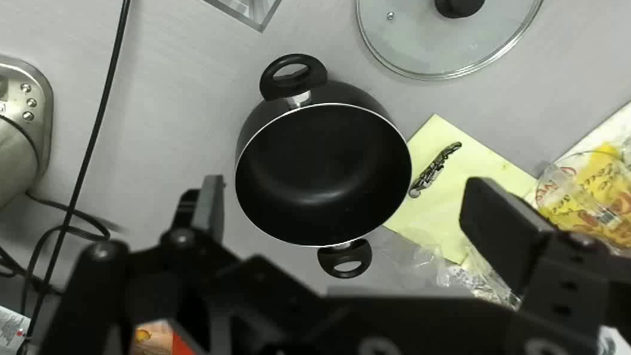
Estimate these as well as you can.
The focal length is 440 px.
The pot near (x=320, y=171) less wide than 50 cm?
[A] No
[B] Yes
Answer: [B]
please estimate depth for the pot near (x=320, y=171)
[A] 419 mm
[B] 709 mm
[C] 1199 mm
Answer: [B]
